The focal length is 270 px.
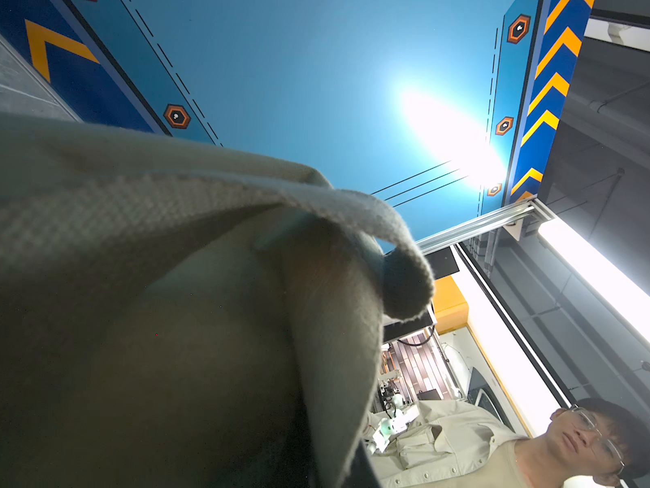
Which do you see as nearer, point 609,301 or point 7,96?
point 7,96

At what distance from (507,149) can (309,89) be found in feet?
1.735

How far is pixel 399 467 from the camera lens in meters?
0.827

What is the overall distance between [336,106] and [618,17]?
183.1 cm

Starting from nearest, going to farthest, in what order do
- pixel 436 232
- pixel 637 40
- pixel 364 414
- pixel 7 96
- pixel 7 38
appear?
1. pixel 364 414
2. pixel 7 96
3. pixel 7 38
4. pixel 436 232
5. pixel 637 40

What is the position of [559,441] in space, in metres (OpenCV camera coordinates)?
(0.610, 0.481, 0.712)

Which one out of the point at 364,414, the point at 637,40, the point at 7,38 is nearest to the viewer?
the point at 364,414

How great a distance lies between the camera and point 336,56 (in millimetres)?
498

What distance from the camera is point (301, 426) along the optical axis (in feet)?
0.264

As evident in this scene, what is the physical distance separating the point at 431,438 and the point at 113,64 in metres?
1.167

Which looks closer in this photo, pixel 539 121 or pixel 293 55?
pixel 293 55

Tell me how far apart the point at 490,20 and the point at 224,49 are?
1.597ft

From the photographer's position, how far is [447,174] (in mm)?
721

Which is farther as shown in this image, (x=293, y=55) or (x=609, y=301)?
(x=609, y=301)

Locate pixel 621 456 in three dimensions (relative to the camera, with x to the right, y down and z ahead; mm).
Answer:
(709, 474, 653)

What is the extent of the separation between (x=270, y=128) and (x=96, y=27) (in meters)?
0.301

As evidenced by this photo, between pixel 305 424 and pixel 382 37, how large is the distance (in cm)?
58.3

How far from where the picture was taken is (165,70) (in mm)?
476

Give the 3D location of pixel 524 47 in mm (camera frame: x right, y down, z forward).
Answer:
(399, -368, 533)

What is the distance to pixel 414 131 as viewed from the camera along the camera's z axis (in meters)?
0.623

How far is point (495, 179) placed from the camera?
29.75 inches

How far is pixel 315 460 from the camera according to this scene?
65mm

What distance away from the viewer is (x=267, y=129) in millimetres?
574
